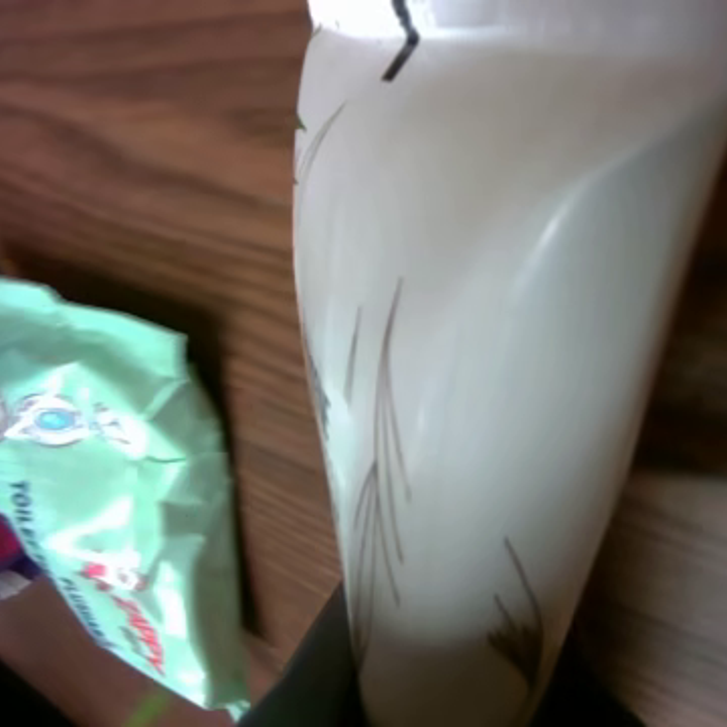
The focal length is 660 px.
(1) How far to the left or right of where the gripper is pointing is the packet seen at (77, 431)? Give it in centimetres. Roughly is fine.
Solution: 8 cm left
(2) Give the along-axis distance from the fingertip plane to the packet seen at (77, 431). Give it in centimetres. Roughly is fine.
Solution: roughly 5 cm
